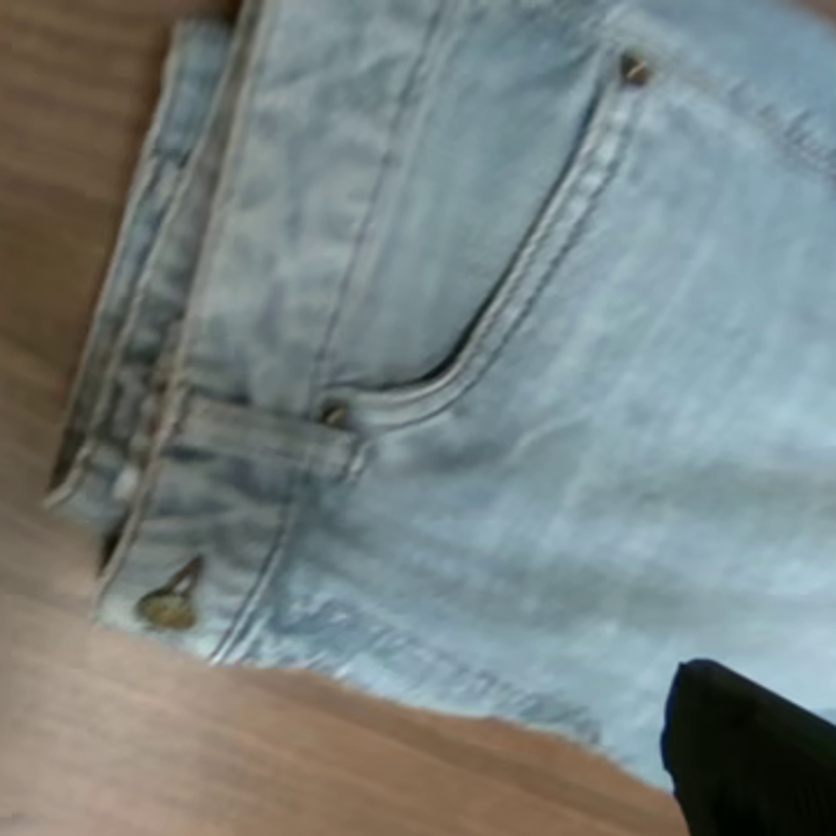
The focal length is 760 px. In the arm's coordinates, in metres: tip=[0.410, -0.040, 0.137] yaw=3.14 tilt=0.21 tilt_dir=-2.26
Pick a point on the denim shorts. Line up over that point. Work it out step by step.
Denim shorts: at (565, 386)
Where the gripper would land: (247, 395)
Offset right in the image ≈ 0.102 m
Offset up in the image ≈ 0.001 m
Image right, in the arm's axes = (cos(yaw), sin(yaw)) = (cos(3.14), sin(3.14)) = (-1.000, 0.002)
Image up, in the arm's axes = (-sin(yaw), cos(yaw)) = (-0.002, -1.000)
Move = offset right × image right + offset up × image up = 0.102 × (-1.000, 0.002) + 0.001 × (-0.002, -1.000) = (-0.102, -0.001) m
Target = tip + move = (0.410, -0.040) + (-0.102, -0.001) = (0.308, -0.041) m
Length of the move = √((-0.102)² + (-0.001)²) = 0.102 m
Lined up before the move (within 0.02 m)? 0.102 ≥ 0.02, so no
